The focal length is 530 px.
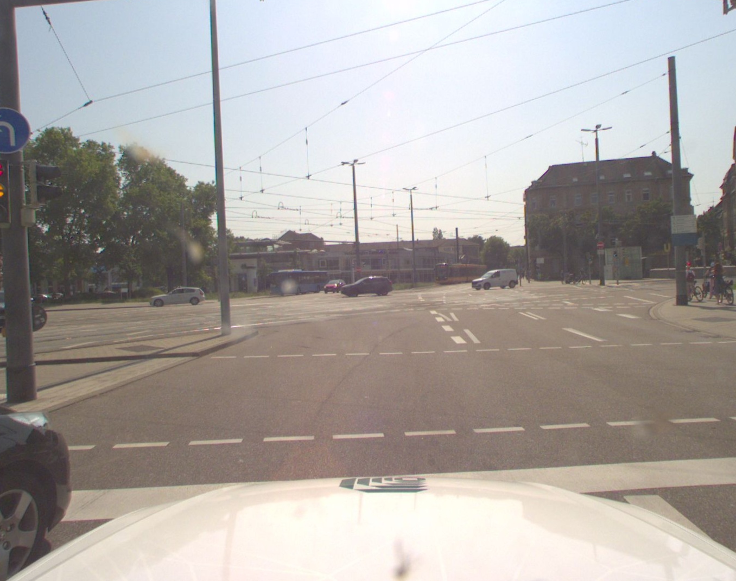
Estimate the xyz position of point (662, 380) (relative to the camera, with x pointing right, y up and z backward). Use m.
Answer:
(4.25, -1.28, -7.58)

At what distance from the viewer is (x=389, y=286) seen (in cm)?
4677

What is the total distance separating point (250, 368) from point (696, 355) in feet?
27.2

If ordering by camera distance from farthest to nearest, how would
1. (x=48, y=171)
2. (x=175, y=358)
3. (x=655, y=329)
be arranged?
(x=655, y=329) > (x=175, y=358) > (x=48, y=171)

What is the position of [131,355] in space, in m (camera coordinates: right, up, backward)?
(-4.87, -1.31, -10.91)

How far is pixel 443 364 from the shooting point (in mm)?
9400

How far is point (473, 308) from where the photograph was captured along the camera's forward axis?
2364 cm

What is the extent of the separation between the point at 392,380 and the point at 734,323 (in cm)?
1213

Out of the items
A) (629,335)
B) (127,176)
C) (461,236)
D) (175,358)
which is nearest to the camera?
(175,358)

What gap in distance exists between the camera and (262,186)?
23329mm

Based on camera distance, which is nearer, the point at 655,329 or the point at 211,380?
the point at 211,380

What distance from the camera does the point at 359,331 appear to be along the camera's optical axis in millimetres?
15702

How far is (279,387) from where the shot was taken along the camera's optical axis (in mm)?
7648

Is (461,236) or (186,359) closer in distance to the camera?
(186,359)

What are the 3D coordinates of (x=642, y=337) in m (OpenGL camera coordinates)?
(6.71, -1.12, -12.81)

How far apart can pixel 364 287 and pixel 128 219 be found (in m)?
42.7

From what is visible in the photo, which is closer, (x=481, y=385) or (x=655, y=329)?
(x=481, y=385)

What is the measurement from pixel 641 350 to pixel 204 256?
68.9 meters

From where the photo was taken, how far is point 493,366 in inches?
361

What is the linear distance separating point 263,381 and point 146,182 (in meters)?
62.7

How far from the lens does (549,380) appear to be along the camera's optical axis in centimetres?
777

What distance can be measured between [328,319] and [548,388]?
1351 centimetres

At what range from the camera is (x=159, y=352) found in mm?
11134
